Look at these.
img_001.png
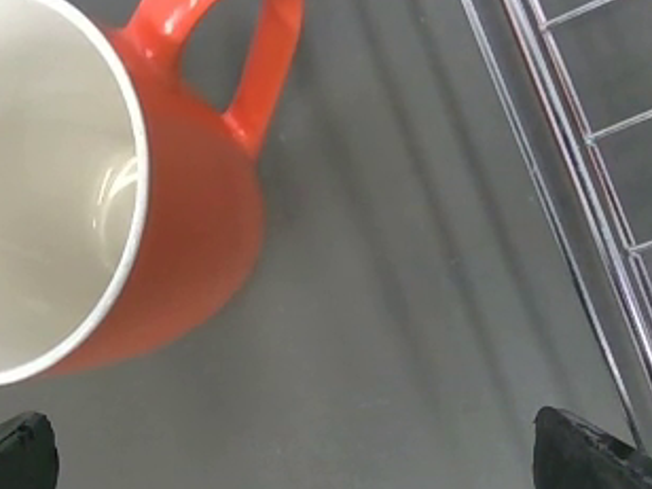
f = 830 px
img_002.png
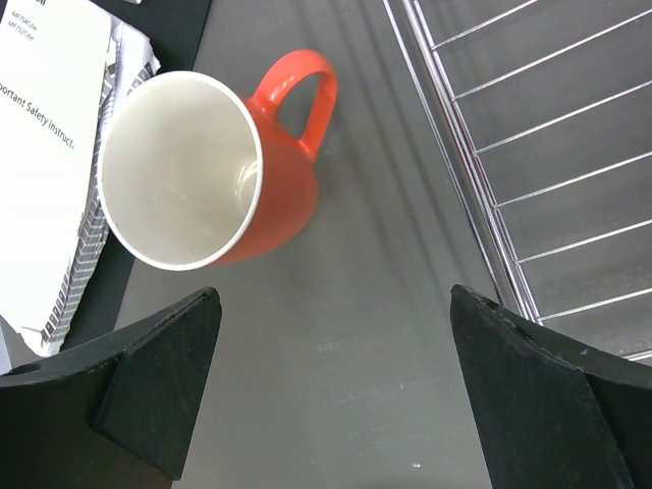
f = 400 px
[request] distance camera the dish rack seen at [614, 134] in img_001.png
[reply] 23.1 centimetres
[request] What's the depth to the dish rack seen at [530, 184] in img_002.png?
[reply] 21.7 centimetres
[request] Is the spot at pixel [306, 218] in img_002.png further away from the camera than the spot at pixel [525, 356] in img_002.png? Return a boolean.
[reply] true
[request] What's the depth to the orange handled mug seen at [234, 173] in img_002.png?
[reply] 26.0 centimetres
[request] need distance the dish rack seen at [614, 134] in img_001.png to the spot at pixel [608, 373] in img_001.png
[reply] 6.5 centimetres
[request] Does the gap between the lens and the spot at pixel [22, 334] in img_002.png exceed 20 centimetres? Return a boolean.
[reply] true
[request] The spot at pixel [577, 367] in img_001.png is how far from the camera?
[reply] 23.0 centimetres
